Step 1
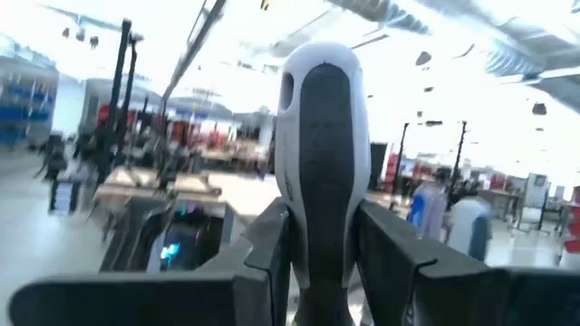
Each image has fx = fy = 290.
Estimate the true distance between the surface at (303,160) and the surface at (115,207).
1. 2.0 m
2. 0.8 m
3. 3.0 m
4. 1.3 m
1.
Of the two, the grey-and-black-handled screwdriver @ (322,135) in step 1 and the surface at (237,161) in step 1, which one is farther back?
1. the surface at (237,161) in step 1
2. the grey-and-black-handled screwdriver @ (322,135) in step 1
1.
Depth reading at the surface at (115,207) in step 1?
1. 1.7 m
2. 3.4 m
1.
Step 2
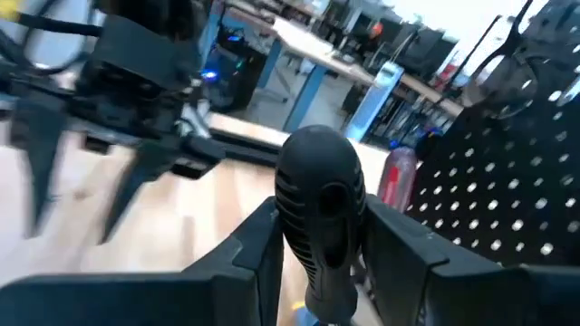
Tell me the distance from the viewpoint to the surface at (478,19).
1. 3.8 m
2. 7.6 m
1.
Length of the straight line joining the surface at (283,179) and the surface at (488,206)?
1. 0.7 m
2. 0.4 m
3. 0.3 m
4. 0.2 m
3.
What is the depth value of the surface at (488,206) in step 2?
0.3 m.
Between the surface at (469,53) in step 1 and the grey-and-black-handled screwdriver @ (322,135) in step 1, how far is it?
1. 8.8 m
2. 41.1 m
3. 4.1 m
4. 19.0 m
3.
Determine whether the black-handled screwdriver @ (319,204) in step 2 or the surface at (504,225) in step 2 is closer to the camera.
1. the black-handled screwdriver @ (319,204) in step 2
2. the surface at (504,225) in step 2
1.
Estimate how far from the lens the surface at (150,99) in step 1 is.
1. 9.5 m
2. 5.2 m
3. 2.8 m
2.
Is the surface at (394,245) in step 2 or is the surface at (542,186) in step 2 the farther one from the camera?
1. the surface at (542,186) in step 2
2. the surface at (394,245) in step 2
1.
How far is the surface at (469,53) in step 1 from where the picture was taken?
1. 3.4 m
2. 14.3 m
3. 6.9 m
1.
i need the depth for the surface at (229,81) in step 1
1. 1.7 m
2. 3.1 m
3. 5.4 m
3.
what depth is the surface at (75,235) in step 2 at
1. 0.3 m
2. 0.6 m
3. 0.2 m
1.
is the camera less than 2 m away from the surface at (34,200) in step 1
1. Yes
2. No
2.
